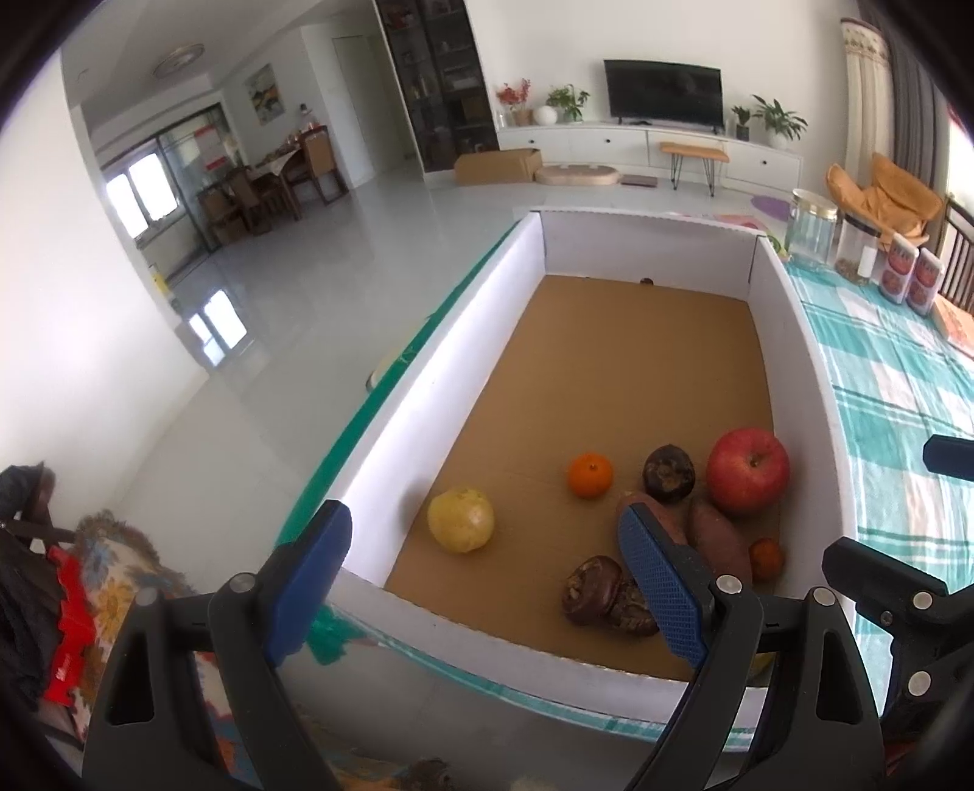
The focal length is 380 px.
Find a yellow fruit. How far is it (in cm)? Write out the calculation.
Position in the image: (460, 519)
Endpoints: (423, 520), (495, 520)
Apparent span = 495 - 423 = 72 px
Physical span: about 5.0 cm
Depth = focal length * physical span / apparent span = 380 * 5.0 / 72 = 26.4 cm
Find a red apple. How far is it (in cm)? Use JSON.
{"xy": [747, 470], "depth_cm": 20.6}
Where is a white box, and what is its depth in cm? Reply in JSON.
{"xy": [463, 347], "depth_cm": 31.0}
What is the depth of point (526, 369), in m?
0.374
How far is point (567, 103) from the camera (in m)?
2.111
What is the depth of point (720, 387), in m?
0.313
